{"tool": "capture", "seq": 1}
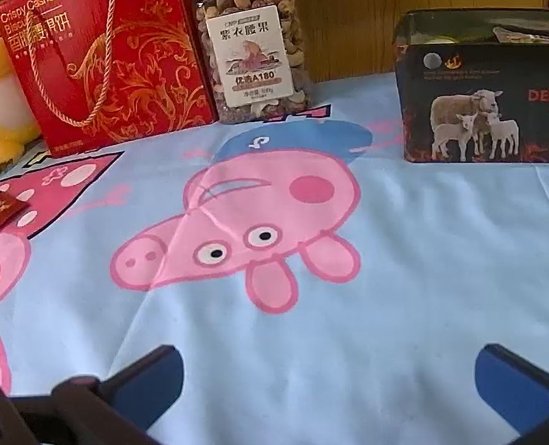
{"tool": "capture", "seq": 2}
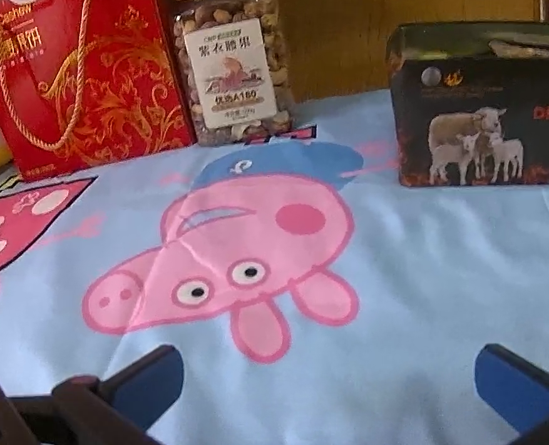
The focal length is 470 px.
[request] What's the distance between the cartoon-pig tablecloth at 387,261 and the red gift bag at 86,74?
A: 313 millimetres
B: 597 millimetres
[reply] A
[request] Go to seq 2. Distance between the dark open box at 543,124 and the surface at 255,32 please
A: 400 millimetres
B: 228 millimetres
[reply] B
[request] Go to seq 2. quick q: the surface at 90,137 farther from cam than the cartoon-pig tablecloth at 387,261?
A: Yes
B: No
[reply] A
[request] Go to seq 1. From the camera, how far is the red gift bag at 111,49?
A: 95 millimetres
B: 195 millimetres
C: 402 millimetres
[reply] C
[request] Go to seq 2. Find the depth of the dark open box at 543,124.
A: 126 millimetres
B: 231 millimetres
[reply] B
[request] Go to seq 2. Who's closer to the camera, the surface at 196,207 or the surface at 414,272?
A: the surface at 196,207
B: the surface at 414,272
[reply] B
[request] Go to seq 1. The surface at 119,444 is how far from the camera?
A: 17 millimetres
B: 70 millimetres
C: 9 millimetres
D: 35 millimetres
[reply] B
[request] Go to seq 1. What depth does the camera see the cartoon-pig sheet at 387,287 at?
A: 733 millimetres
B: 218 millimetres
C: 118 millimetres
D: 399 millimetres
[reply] B
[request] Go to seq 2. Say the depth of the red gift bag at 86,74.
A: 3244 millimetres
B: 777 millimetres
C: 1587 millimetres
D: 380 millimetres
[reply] D
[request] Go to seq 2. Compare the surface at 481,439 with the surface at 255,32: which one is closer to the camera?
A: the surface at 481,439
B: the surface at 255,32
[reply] A
